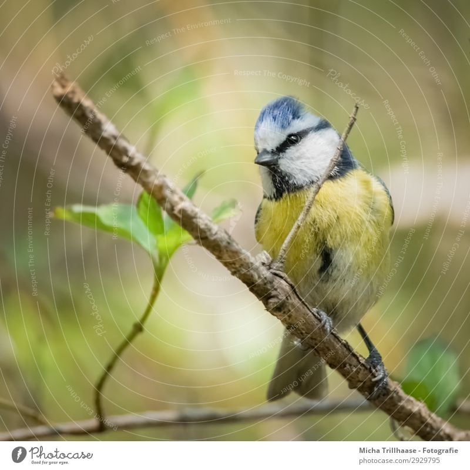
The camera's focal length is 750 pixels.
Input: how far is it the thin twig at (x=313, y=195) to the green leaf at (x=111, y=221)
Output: 7 cm.
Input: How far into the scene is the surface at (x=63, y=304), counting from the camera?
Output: 28 cm.
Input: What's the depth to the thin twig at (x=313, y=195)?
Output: 26 cm.
